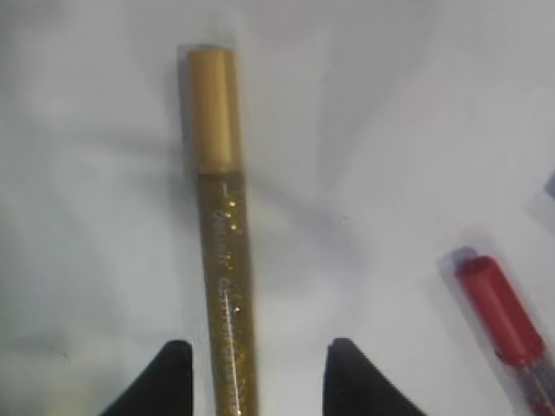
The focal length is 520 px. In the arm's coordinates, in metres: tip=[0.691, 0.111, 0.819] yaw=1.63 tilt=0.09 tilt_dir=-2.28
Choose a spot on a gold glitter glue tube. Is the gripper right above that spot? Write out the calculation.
Gold glitter glue tube: at (222, 205)
Where the gripper would land: (266, 293)
Gap right in the image: about -0.012 m
Gap up in the image: about 0.031 m
Image right, in the arm's axes = (cos(yaw), sin(yaw)) = (cos(1.63), sin(1.63)) = (-0.059, 0.998)
Image up, in the arm's axes = (-sin(yaw), cos(yaw)) = (-0.998, -0.059)
Move = gap right * image right + gap up * image up = -0.012 * (-0.059, 0.998) + 0.031 * (-0.998, -0.059) = (-0.030, -0.014) m
Goal = tip + move = (0.691, 0.111) + (-0.030, -0.014) = (0.661, 0.097) m
Distance to move = sqrt((-0.030)^2 + (-0.014)^2) = 0.033 m
Lined up (within 0.02 m)? 0.033 >= 0.02, so no
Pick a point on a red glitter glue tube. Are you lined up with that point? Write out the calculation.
Red glitter glue tube: at (517, 340)
Where the gripper would land: (266, 293)
Gap right in the image: about 0.075 m
Gap up in the image: about -0.008 m
Image right, in the arm's axes = (cos(yaw), sin(yaw)) = (cos(1.63), sin(1.63)) = (-0.059, 0.998)
Image up, in the arm's axes = (-sin(yaw), cos(yaw)) = (-0.998, -0.059)
Move = gap right * image right + gap up * image up = 0.075 * (-0.059, 0.998) + (-0.008) * (-0.998, -0.059) = (0.004, 0.075) m
Goal = tip + move = (0.691, 0.111) + (0.004, 0.075) = (0.695, 0.186) m
Distance to move = sqrt(0.004^2 + 0.075^2) = 0.075 m
Lined up (within 0.02 m)? 0.075 >= 0.02, so no
